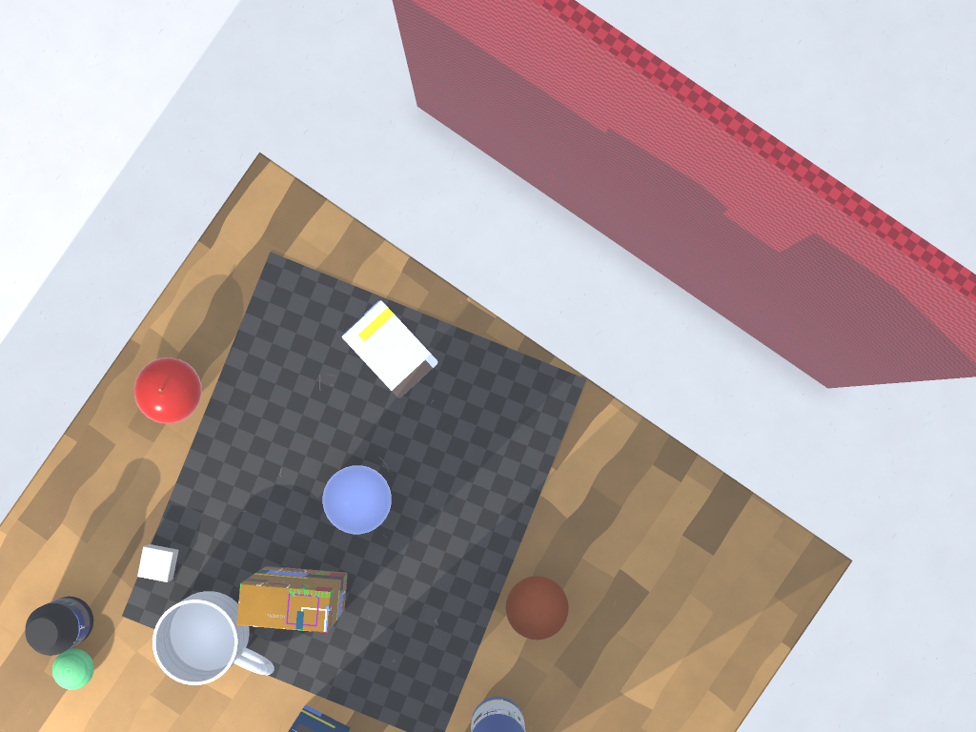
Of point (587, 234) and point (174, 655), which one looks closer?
point (174, 655)

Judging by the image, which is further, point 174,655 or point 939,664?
point 939,664

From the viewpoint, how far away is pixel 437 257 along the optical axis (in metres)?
2.52

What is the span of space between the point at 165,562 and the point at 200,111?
3.436 ft

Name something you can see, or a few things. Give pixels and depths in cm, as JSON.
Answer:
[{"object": "box", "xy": [292, 599], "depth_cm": 151.0}, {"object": "ball", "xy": [356, 499], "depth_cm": 162.1}]

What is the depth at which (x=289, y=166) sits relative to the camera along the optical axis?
2525mm

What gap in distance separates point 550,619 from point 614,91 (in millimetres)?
504

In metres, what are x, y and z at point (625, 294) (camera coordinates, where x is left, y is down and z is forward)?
(-0.204, -0.105, 2.519)

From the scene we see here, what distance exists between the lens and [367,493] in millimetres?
1624

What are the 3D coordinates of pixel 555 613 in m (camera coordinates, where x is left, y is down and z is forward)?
(-0.064, 0.237, 1.629)

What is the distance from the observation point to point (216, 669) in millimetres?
1677

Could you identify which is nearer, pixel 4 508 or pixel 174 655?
pixel 174 655

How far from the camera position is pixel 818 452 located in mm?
2512

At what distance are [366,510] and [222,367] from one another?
0.21 m

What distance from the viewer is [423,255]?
252.1 centimetres

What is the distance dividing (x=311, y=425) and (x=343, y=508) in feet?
0.36

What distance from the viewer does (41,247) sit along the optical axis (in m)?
2.52

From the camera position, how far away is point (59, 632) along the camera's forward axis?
158.9 cm
